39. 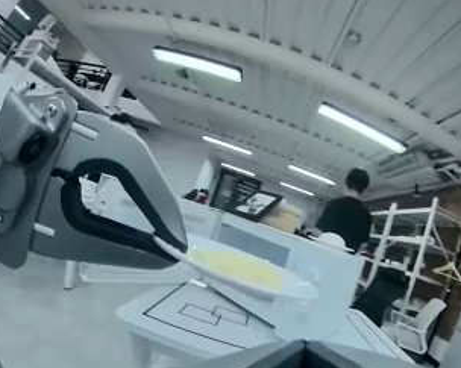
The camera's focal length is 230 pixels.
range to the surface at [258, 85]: 3.14 m
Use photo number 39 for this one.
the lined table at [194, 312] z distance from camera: 0.53 m
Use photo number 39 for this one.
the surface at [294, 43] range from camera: 2.19 m
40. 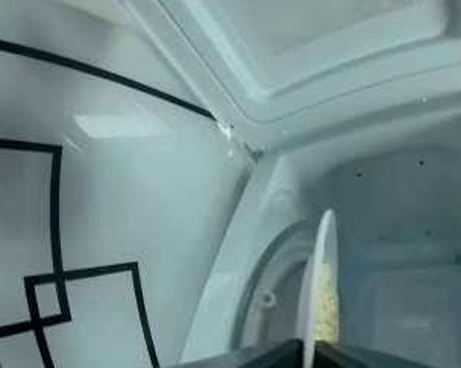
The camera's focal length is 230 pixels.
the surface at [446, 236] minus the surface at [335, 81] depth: 0.05 m
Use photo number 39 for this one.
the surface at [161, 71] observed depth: 3.76 m
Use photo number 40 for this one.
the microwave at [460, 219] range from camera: 0.17 m
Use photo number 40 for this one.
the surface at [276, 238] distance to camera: 0.18 m
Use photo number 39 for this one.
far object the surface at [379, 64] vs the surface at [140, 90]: the surface at [140, 90]
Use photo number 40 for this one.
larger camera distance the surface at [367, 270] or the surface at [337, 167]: the surface at [367, 270]
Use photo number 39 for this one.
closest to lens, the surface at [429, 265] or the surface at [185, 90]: the surface at [429, 265]
